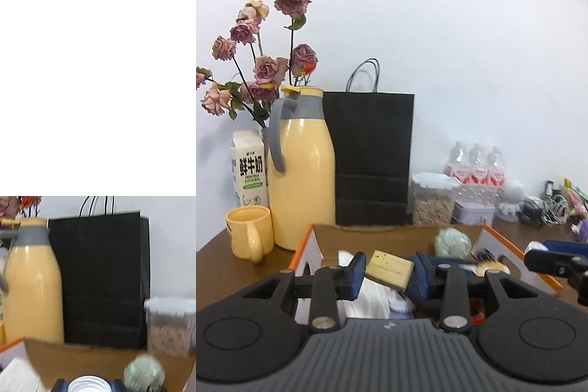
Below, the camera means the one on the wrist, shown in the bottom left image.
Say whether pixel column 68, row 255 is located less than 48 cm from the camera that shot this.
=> No.
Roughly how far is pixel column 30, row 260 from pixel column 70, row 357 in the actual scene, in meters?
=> Somewhere around 0.21 m.
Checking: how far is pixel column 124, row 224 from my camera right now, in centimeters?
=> The camera is 53 cm from pixel column 124, row 224.
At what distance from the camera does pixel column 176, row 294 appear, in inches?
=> About 25 in.
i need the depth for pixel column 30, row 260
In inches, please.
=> Maybe 19 in.
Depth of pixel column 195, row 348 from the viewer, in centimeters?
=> Depth: 52 cm.
